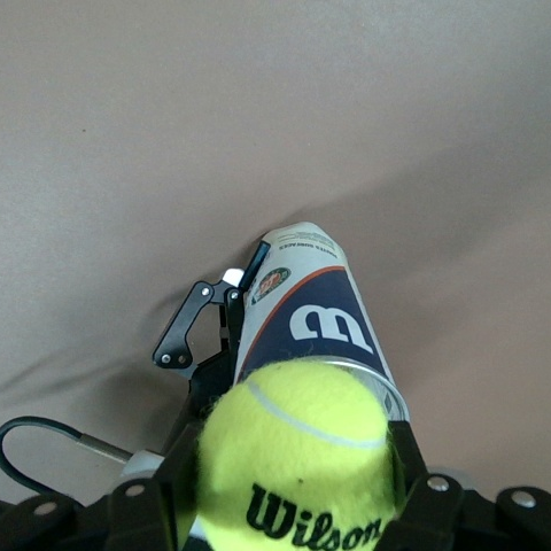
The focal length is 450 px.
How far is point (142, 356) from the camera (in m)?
0.386
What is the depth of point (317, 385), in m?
0.130
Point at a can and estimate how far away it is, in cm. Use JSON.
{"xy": [305, 312], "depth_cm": 19.8}
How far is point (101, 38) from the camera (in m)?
0.298
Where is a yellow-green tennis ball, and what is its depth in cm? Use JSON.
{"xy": [295, 456], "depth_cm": 11.7}
